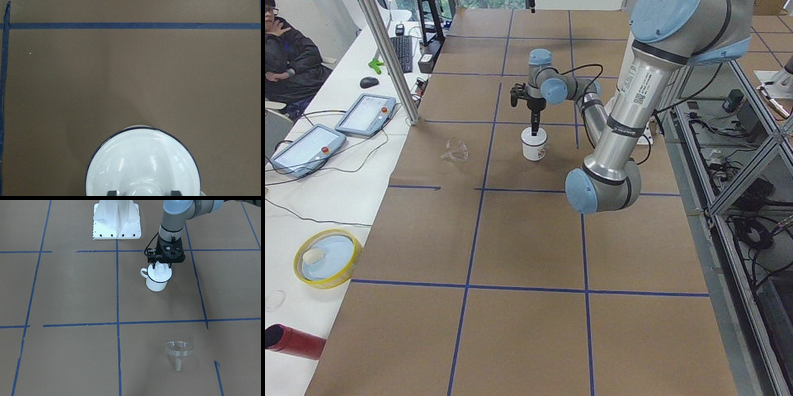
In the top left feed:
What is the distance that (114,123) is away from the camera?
286 millimetres

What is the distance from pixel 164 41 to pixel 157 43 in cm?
1.1

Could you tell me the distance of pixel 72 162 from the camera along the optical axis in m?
0.28

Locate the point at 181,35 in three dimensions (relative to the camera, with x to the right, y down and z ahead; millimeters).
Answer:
(78, -96, 289)

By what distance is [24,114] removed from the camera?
0.950 feet

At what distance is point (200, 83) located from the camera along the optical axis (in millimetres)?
286

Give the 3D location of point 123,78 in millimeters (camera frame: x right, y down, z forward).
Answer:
(-11, -30, 288)

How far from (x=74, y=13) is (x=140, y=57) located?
12.4cm

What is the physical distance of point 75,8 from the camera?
0.965 feet

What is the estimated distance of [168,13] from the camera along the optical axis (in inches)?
11.47

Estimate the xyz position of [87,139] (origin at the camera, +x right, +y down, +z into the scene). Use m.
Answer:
(-0.064, 0.061, 0.286)

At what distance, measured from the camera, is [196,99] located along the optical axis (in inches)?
11.23

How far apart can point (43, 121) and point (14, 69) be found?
0.305ft

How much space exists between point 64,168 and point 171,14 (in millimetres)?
285

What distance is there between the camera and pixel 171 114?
0.28m

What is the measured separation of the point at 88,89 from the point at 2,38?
15.8 centimetres

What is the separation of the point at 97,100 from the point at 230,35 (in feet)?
0.74

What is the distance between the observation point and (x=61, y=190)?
0.28 meters
